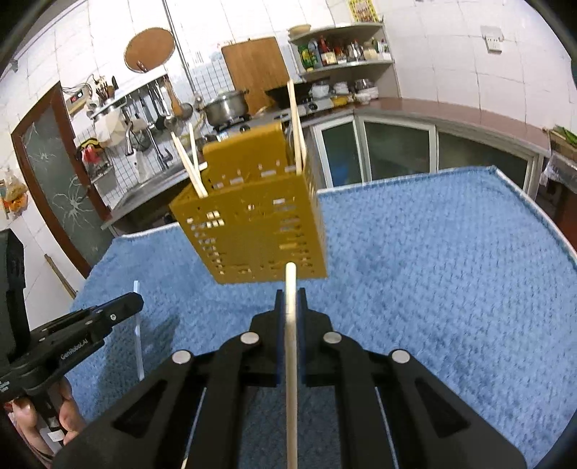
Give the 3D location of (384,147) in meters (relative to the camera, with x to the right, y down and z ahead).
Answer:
(0.556, -0.523, 1.130)

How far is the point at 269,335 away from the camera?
0.080 m

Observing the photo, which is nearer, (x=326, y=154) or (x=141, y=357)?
(x=141, y=357)

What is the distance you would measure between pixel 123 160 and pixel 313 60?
1.572m

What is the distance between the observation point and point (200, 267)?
33.2 centimetres

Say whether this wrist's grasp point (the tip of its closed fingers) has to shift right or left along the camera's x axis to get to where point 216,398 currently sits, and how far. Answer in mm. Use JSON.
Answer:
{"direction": "left", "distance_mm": 20}

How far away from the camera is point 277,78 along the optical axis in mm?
1352

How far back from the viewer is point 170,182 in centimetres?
89.4

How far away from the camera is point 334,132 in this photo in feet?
3.819

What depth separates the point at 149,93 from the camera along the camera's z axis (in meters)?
0.988

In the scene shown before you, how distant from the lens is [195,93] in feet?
3.797

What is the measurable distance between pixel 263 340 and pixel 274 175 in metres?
0.219

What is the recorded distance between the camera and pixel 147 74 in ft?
3.059

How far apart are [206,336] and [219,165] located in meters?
0.208

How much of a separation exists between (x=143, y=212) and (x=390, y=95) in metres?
1.888

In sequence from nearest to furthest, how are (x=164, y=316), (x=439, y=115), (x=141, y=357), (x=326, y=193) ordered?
(x=141, y=357)
(x=164, y=316)
(x=326, y=193)
(x=439, y=115)

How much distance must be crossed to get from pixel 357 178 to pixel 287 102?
0.675 m

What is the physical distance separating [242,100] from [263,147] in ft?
3.456

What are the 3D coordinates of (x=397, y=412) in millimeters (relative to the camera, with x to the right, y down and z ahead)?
(32, 52, 44)

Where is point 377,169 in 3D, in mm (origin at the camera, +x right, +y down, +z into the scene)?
(564, -434, 1291)

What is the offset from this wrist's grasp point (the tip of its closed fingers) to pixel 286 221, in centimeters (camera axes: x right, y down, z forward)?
(-0.4, -5.1, 8.4)

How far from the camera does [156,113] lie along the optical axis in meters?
1.084

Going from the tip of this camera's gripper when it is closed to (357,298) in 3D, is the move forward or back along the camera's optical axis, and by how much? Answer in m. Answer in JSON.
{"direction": "forward", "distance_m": 0.089}

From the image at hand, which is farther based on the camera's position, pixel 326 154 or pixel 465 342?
pixel 326 154

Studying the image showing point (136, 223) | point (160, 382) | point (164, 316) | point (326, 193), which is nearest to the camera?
point (160, 382)

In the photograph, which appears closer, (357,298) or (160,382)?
(160,382)

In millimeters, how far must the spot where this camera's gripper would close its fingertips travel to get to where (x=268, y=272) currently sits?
135
